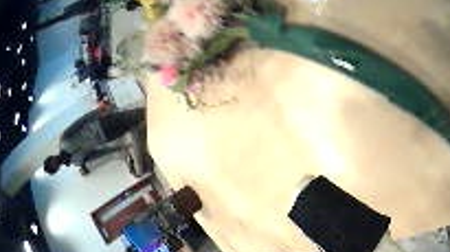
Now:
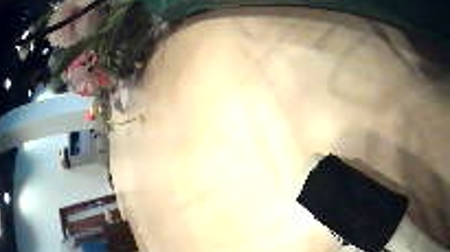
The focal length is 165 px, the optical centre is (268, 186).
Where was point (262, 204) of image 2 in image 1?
[329, 126]
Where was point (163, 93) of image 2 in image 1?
[258, 85]
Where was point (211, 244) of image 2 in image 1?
[303, 152]
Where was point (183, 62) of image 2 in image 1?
[275, 71]
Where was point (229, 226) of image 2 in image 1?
[314, 139]
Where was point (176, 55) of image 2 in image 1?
[266, 65]
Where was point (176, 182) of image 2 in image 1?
[278, 129]
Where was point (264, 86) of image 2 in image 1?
[326, 89]
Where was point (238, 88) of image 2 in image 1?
[315, 89]
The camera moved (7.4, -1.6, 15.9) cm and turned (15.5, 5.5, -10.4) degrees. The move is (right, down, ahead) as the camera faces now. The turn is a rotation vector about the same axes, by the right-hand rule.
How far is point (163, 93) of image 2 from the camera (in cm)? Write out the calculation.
Same point in image 1: (258, 85)
Lens distortion: too large to triangulate
Depth by eye ≈ 11.5 cm
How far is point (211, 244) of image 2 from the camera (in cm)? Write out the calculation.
Same point in image 1: (303, 152)
Lens distortion: small
Without the rotation = (303, 152) rotated by (-15.5, -5.5, 10.4) degrees = (288, 202)
Disparity in x = 288 - 211 = 77 px
Pixels from centre = 288 - 268 = 20 px
Depth = (focal length * move right - pixels from centre * move ahead) / disparity = (165 * 7.4 - 20 * 15.9) / 77 = (1221 - 318) / 77 = 903 / 77 = 11.7 cm
